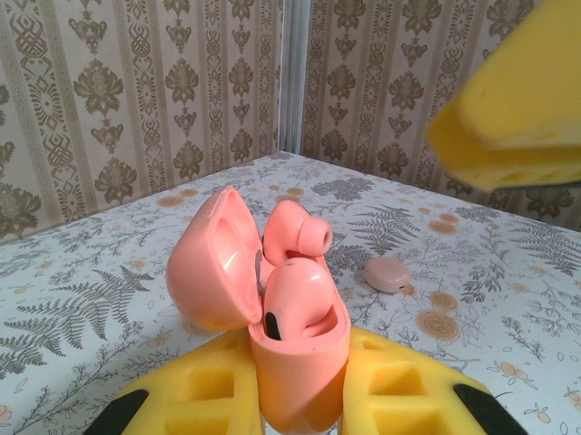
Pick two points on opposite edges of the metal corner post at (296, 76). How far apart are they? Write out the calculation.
Physical size ~ 5.5 cm
Edge pixels: (281, 75), (305, 77)
Apparent size = sqrt((305 - 281)**2 + (77 - 75)**2) = 24 px
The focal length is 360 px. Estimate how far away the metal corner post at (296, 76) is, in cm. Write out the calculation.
Depth = focal length * physical size / apparent size = 360 * 5.5 / 24 = 82.5 cm
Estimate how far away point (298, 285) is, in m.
0.071
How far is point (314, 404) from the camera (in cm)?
7.0
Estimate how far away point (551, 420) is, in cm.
25.7
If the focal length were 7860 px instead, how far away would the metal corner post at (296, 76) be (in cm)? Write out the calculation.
Depth = focal length * physical size / apparent size = 7860 * 5.5 / 24 = 1801.2 cm
